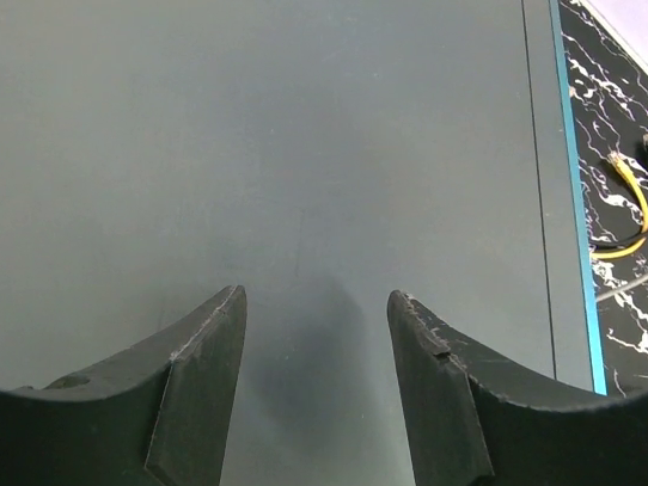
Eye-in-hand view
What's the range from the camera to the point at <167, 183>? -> about 17.6 cm
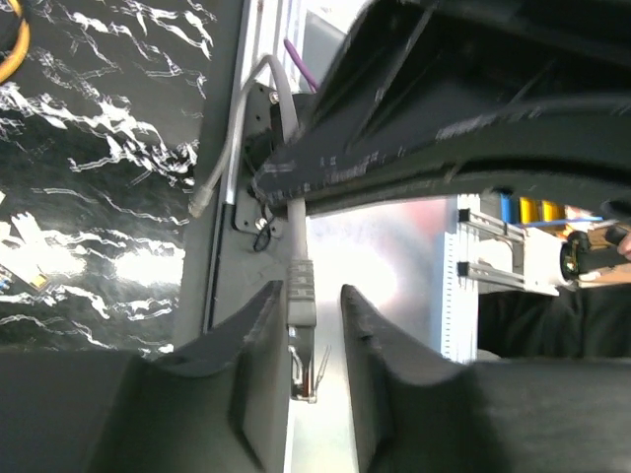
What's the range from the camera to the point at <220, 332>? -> about 9.1 cm
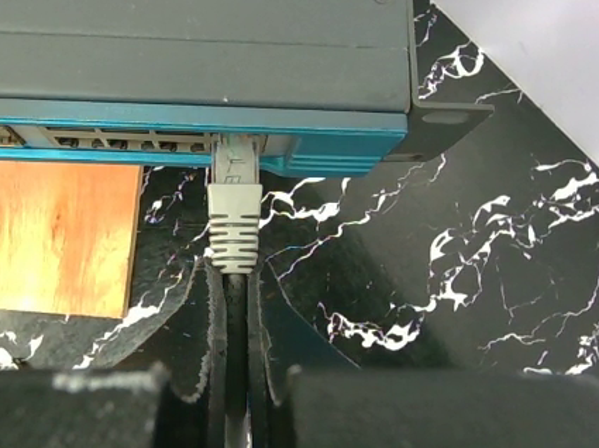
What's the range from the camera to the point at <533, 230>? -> about 43.5 cm
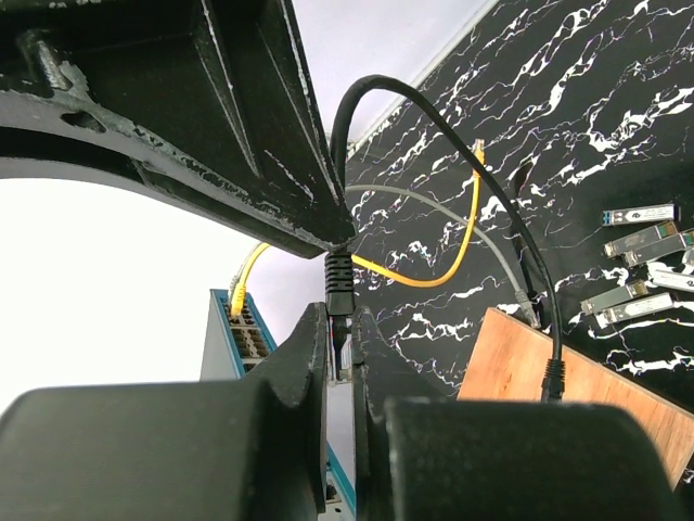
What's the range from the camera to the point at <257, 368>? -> about 9.1 cm
